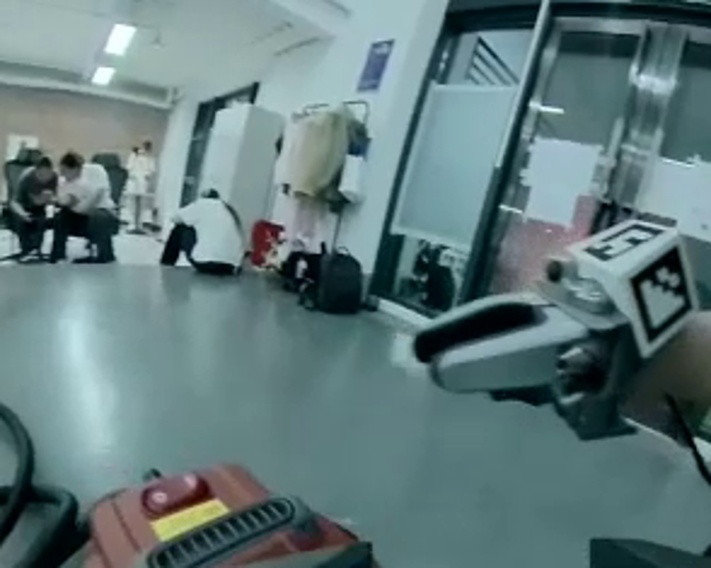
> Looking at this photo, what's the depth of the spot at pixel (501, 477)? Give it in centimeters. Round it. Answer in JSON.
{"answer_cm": 96}
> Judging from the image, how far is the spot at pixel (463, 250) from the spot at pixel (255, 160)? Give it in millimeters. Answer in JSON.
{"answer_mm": 2142}
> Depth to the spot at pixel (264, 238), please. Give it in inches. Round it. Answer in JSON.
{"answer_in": 127}
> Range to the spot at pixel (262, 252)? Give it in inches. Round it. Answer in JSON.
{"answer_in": 127}
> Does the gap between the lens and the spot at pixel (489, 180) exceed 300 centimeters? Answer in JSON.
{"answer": false}
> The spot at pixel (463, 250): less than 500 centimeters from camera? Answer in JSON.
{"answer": true}
